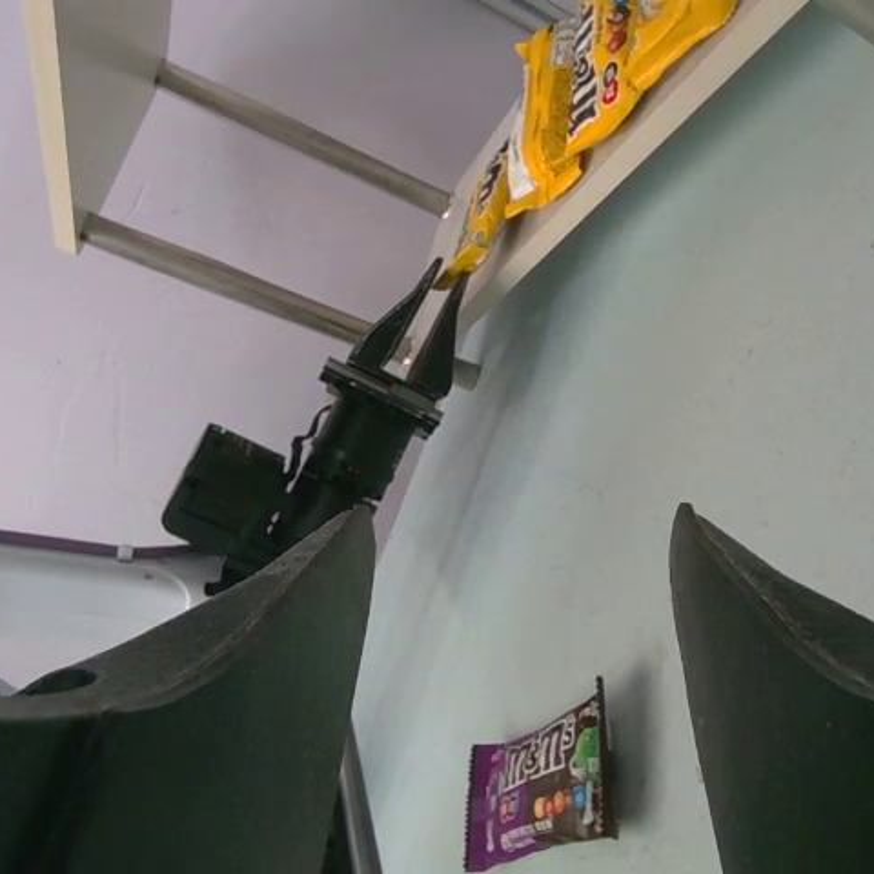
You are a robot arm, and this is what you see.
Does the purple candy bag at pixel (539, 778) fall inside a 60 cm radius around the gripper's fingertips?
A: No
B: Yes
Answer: B
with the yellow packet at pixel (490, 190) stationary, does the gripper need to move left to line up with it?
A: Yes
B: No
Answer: A
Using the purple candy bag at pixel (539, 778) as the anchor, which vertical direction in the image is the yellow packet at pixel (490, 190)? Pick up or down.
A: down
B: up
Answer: B
